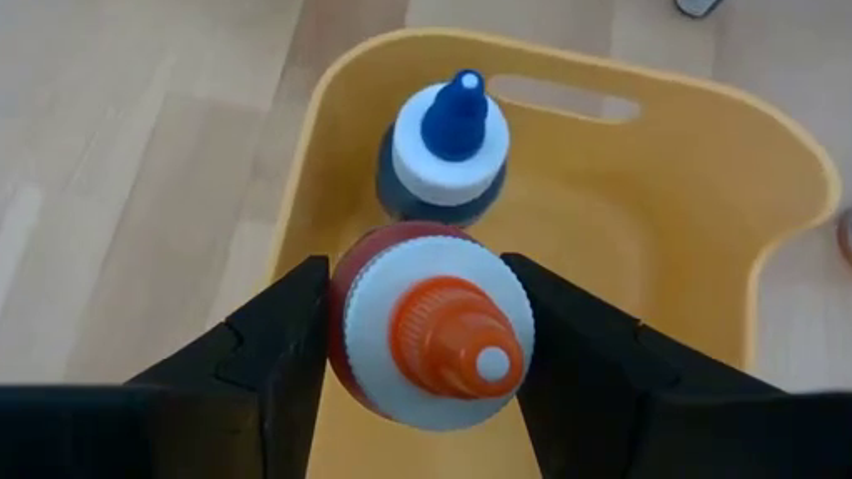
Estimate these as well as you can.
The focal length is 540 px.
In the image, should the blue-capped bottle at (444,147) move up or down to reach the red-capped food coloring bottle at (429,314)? down
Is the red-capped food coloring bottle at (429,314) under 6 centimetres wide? Yes
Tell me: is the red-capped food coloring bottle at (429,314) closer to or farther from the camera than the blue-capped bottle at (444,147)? closer
